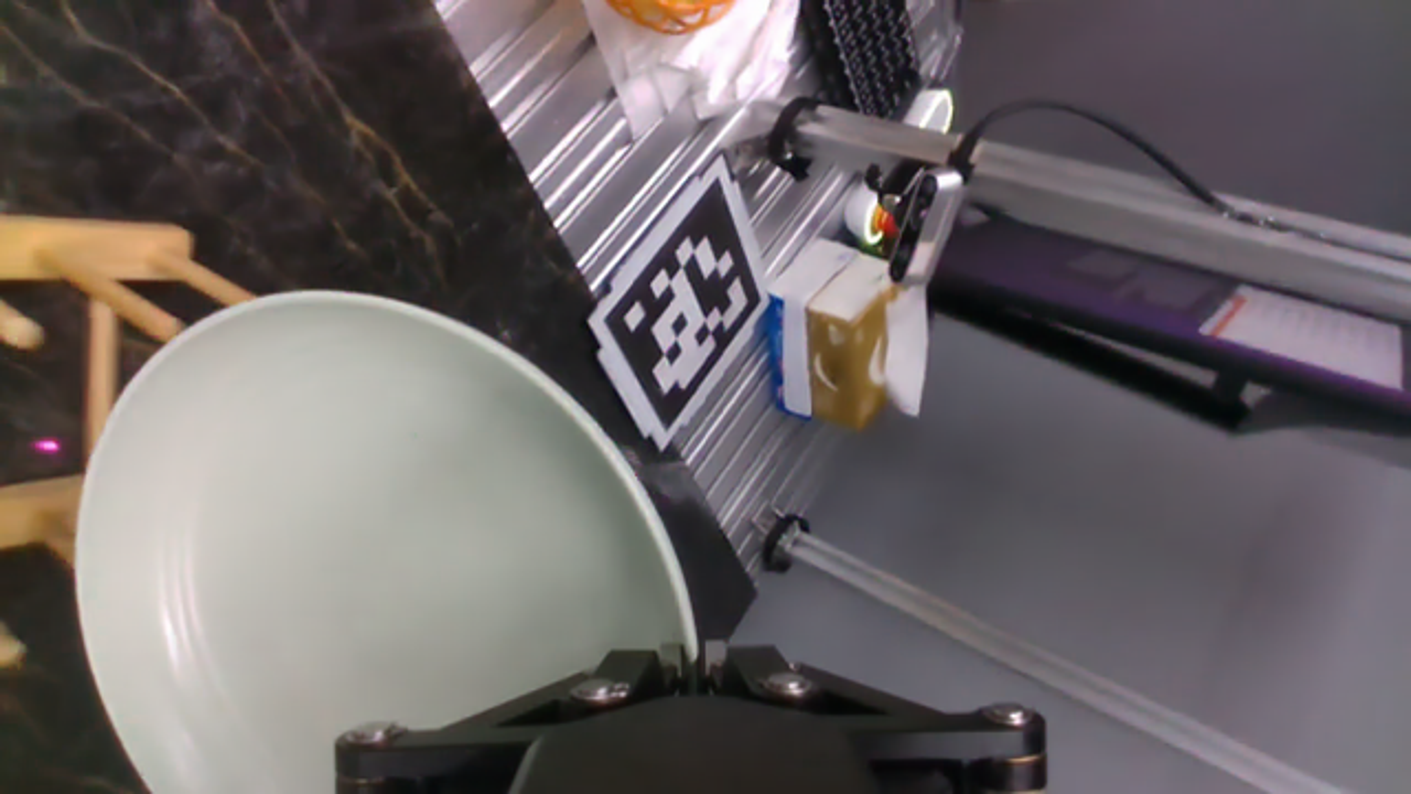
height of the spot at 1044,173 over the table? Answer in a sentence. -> Relative to the table, the height of the spot at 1044,173 is 23 centimeters.
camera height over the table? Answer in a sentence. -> The camera is 43 centimeters above the table.
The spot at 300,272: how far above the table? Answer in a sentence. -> Relative to the table, the height of the spot at 300,272 is 0 centimeters.
